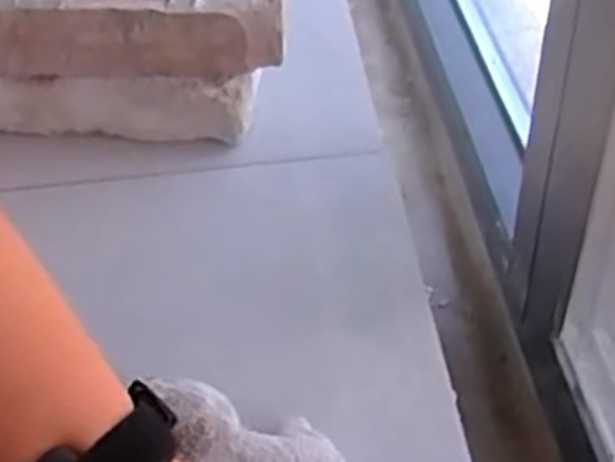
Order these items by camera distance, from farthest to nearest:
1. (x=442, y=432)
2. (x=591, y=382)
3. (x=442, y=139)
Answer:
(x=442, y=139), (x=591, y=382), (x=442, y=432)

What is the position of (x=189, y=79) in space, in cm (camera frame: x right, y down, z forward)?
(-8.6, -11.2, 65.1)

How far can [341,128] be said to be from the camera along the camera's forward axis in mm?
702

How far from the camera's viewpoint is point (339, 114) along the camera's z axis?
2.353ft

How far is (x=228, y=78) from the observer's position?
652 millimetres

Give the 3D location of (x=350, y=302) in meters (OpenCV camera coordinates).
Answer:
(0.029, 0.047, 0.593)

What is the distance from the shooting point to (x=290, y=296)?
1.991 ft

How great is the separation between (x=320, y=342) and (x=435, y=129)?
0.419 meters

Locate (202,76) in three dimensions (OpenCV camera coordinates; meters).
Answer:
(-0.077, -0.113, 0.648)

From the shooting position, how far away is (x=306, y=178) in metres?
0.670

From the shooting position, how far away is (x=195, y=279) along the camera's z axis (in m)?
0.622

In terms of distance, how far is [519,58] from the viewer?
1.014 metres

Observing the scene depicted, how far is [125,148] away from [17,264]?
405mm

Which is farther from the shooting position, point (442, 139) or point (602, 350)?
point (442, 139)

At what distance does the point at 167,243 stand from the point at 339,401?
18.2cm

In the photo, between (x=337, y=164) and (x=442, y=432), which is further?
(x=337, y=164)

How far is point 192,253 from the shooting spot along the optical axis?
63.6 cm

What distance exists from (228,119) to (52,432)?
0.400 m

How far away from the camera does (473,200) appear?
0.822 metres

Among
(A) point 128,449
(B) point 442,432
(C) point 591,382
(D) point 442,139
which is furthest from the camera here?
(D) point 442,139

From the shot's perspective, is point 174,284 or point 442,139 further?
point 442,139

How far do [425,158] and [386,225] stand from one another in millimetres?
295

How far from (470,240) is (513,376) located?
5.49 inches
